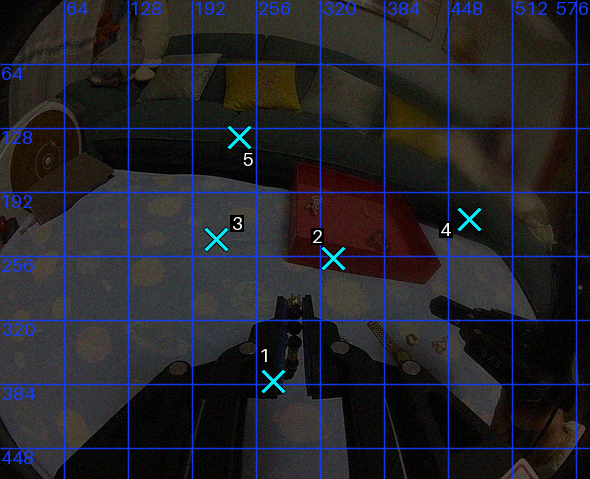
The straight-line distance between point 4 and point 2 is 1248 millimeters.
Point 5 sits 811 millimeters from the camera.
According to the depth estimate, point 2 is 299 millimeters from the camera.
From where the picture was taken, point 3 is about 305 millimeters away.
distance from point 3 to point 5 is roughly 671 millimeters
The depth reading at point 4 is 1059 millimeters.
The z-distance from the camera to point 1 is 62 millimeters.
